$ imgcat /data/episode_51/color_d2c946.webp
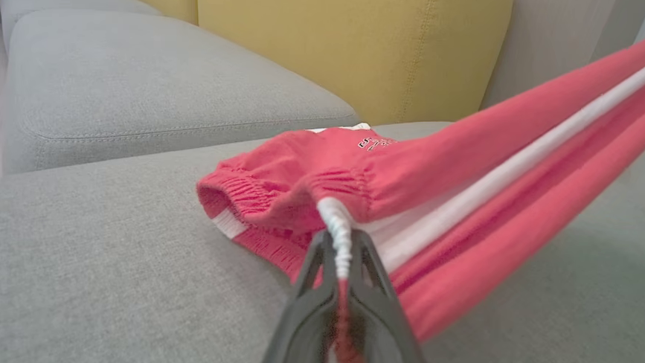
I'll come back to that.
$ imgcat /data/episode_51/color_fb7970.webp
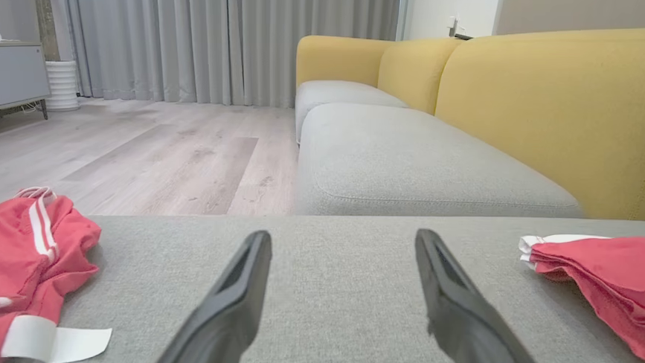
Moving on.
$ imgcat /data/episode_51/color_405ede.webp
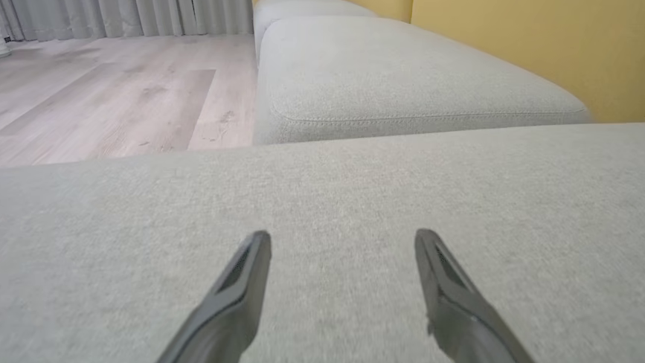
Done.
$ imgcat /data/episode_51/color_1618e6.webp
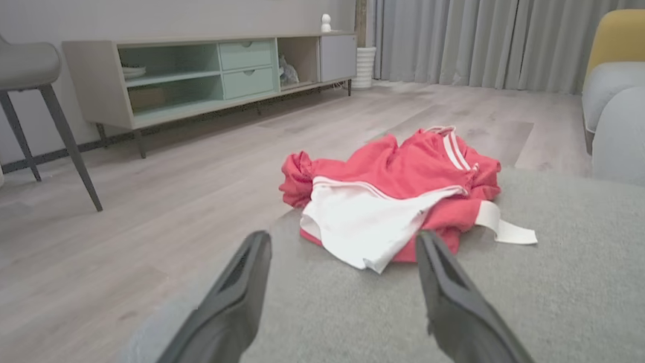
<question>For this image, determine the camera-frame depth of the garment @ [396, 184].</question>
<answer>Roughly 374mm.</answer>
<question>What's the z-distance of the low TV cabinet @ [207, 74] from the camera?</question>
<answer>Roughly 1983mm.</answer>
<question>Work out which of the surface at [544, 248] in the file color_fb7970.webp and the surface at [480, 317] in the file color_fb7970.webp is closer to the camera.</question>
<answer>The surface at [480, 317] in the file color_fb7970.webp.</answer>
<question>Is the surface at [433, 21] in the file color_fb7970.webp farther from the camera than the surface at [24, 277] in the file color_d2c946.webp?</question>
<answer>Yes.</answer>
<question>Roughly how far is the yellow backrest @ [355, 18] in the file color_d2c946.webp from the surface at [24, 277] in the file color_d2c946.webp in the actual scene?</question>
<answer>Roughly 765mm.</answer>
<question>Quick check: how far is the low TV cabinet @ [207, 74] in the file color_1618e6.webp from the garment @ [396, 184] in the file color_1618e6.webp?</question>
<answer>Roughly 1835mm.</answer>
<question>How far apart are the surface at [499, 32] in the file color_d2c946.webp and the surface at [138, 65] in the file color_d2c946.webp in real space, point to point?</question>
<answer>Roughly 730mm.</answer>
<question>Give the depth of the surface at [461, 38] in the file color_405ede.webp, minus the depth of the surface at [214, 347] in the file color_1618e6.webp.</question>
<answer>1045mm.</answer>
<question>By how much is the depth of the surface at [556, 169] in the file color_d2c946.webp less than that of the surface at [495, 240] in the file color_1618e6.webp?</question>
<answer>156mm.</answer>
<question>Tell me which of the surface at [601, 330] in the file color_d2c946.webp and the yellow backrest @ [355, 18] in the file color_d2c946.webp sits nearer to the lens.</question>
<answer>The surface at [601, 330] in the file color_d2c946.webp.</answer>
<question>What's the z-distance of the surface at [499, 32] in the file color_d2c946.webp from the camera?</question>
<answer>Roughly 795mm.</answer>
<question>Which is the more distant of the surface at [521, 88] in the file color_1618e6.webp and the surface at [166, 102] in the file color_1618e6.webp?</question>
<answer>The surface at [521, 88] in the file color_1618e6.webp.</answer>
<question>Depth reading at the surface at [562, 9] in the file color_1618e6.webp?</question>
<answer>Roughly 3044mm.</answer>
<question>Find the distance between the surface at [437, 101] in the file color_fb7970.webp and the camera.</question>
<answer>Roughly 1663mm.</answer>
